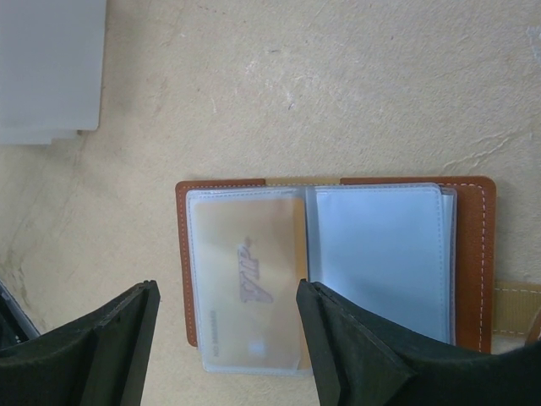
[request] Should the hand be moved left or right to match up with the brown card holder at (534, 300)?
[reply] right
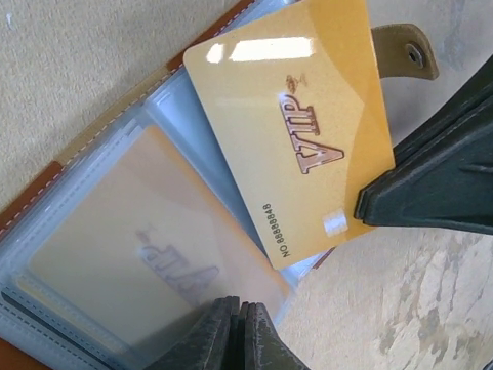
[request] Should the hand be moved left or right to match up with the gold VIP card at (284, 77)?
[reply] right
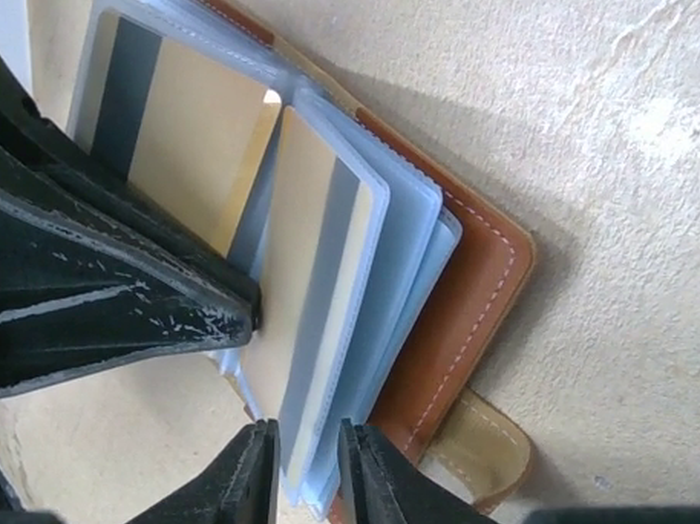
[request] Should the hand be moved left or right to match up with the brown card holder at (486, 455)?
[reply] right
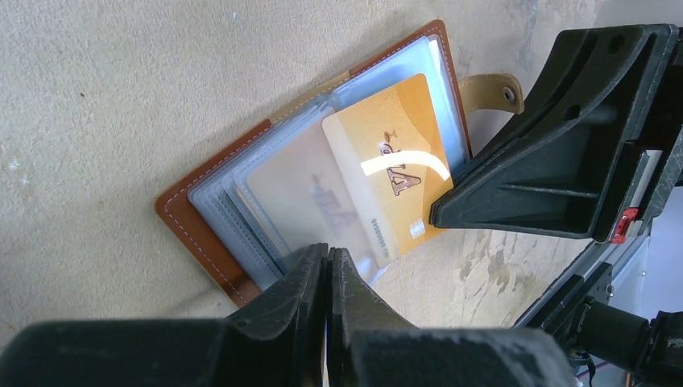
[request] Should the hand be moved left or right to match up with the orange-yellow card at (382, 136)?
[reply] right
